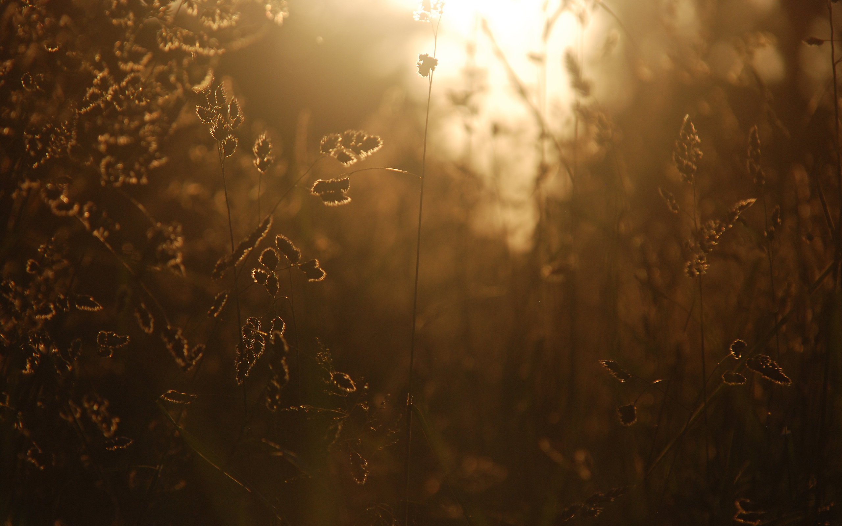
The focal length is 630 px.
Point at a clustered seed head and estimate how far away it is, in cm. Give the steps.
Pixel: (712, 238)
Endpoints: (684, 274), (752, 198)
Size in pixels = √((752 − 684)² + (274 − 198)²) = 102 px
Real size ≈ 6.7 cm
Distance = focal length × real size / size in pixels = 630 × 6.7 / 102 = 41.4 cm
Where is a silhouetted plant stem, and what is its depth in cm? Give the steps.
Pixel: (416, 292)
Endpoints: (403, 523), (437, 23)
Size in pixels = √((437 − 403)² + (523 − 23)²) = 501 px
Real size ≈ 30.0 cm
Distance = focal length × real size / size in pixels = 630 × 30.0 / 501 = 37.7 cm
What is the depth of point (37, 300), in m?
0.440
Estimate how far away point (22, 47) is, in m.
0.464
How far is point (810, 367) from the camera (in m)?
0.476
